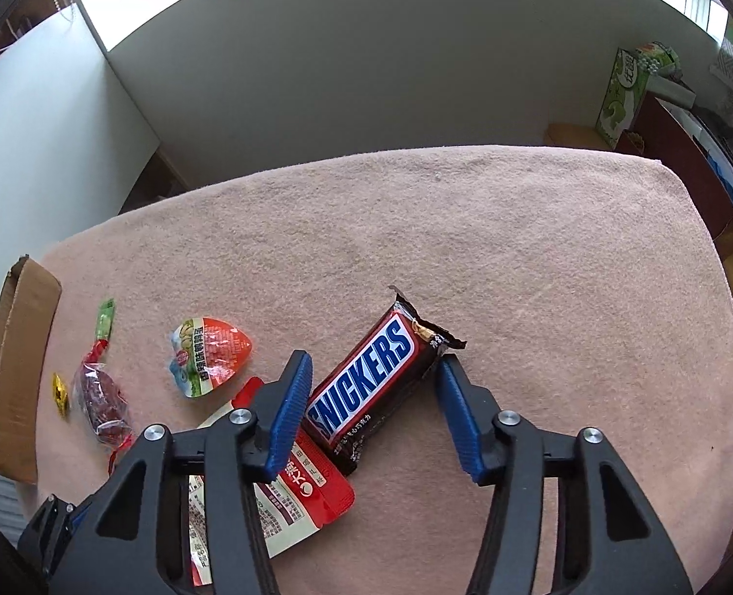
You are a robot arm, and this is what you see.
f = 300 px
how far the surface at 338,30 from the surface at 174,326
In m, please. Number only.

0.544

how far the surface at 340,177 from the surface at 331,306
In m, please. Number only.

0.088

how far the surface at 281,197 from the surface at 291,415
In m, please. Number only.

0.142

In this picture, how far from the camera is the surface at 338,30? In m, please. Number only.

0.376

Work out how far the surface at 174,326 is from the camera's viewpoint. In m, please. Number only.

0.157

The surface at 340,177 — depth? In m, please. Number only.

0.180

